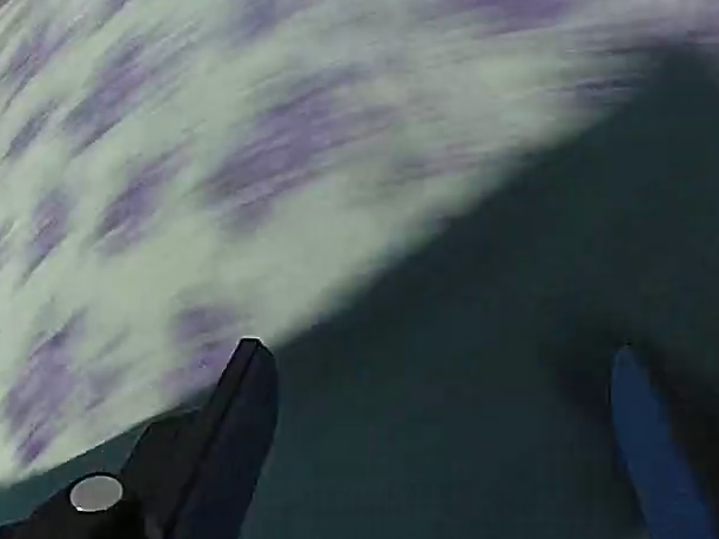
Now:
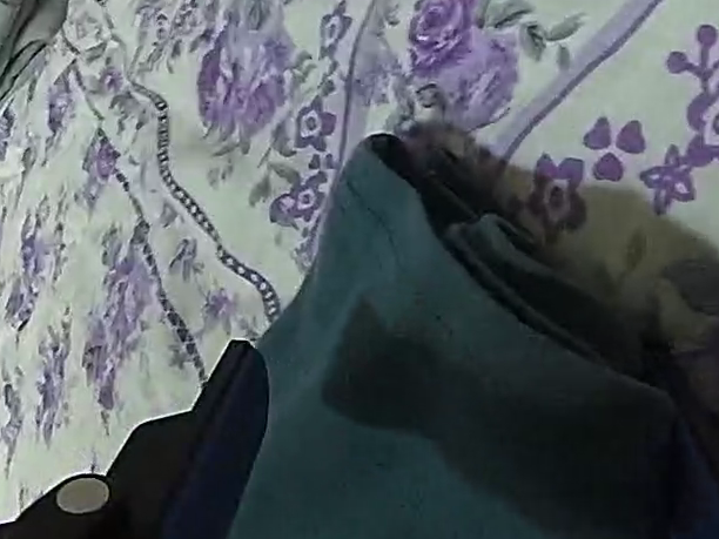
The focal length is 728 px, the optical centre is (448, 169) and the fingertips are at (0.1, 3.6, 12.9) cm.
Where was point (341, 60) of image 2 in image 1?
[617, 8]
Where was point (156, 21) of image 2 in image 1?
out of view
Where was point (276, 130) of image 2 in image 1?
[542, 36]
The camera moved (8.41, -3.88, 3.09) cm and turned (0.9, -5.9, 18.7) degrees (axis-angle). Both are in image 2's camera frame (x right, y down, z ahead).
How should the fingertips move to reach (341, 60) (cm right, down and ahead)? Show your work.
Match in image 1: (617, 8)
Lens distortion: small
Without the rotation = (617, 8) rotated by (-0.9, 5.9, -18.7) degrees = (635, -43)
Shift in x = 635 - 341 = 294 px
Pixels from centre = 635 - 448 = 187 px
Depth = (focal length · move right - pixels from centre · move ahead) / shift = (728 · 8.41 - 187 · 3.09) / 294 = (6122.48 - 577.83) / 294 = 5544.65 / 294 = 18.9 cm
Right of the camera = (x - centre x) · depth / focal length = (341 - 448) · 18.9 / 728 = -2.8 cm
Down from the camera = (y - centre y) · depth / focal length = (60 - 169) · 18.9 / 728 = -2.8 cm
From the fingertips = (right, down, depth) - fingertips = (-2.8, -2.8, 18.9) - (0.1, 3.6, 12.9) = (-2.9, -6.4, 6.0) cm
Between the fingers? no
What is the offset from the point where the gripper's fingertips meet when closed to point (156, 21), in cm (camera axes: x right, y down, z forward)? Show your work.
Match in image 1: out of view, so can't triangulate
Estimated depth ≈ 30.3 cm
Right of the camera ≈ -13.1 cm
Down from the camera ≈ -6.7 cm
From the fingertips = (right, down, depth) - fingertips = (-13.1, -6.7, 30.3) - (0.1, 3.6, 12.9) = (-13.2, -10.3, 17.4) cm
Between the fingers? no
